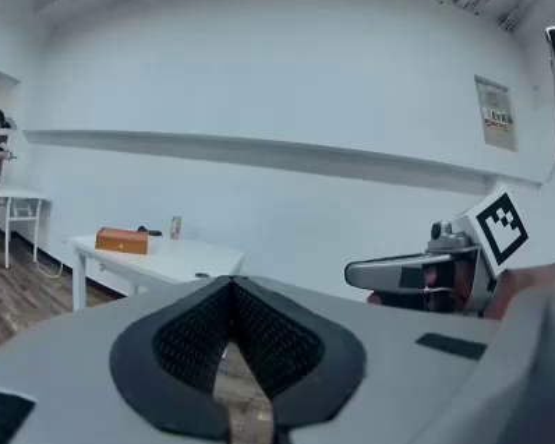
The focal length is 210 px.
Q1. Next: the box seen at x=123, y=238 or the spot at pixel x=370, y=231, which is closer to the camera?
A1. Pretty sure it's the box seen at x=123, y=238.

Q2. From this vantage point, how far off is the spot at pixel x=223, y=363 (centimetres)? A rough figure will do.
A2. Approximately 134 centimetres.

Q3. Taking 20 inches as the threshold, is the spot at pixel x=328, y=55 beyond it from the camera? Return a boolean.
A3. True

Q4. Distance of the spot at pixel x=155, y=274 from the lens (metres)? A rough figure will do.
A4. Somewhere near 0.75 metres.

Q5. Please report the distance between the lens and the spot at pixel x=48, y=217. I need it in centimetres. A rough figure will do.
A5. The depth is 153 centimetres.

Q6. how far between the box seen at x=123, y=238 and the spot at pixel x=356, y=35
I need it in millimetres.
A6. Roughly 1973 millimetres.

